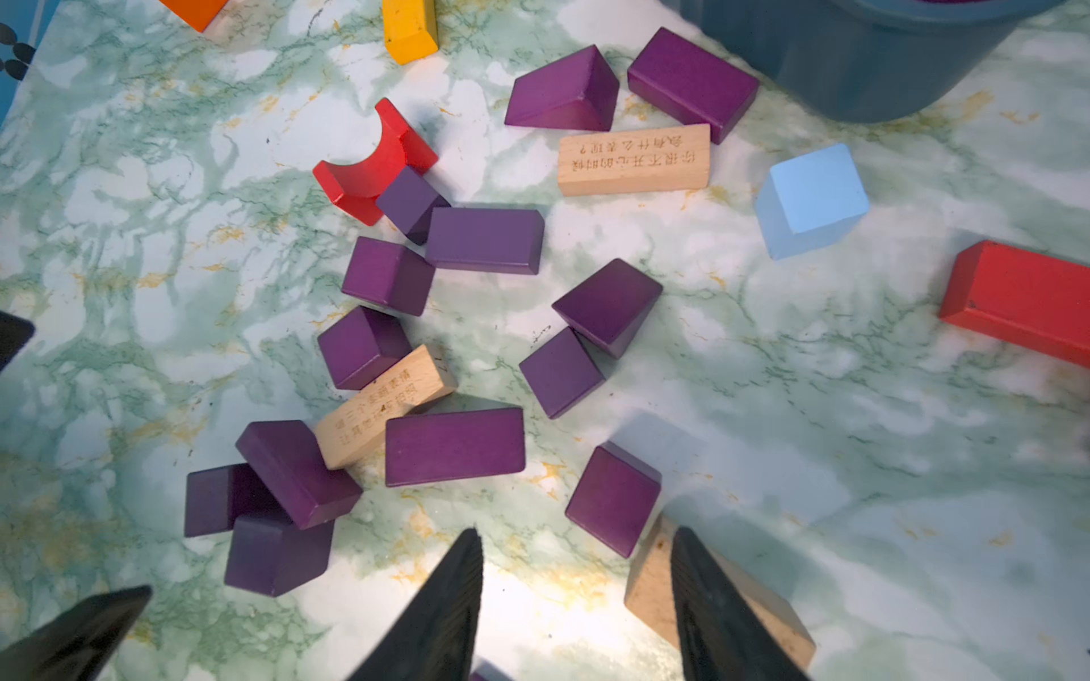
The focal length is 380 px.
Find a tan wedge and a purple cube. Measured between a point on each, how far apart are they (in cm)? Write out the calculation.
Tan wedge: at (648, 581), depth: about 14.2 cm
Purple cube: at (614, 497), depth: about 15.0 cm
Offset across the image: about 2.8 cm
Depth offset = 15.0 - 14.2 = 0.8 cm
Total distance = sqrt(offset across the image^2 + depth offset^2) = sqrt(2.8^2 + 0.8^2) = 2.9 cm
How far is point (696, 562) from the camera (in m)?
0.083
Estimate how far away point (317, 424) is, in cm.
19.7
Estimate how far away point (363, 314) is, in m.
0.190
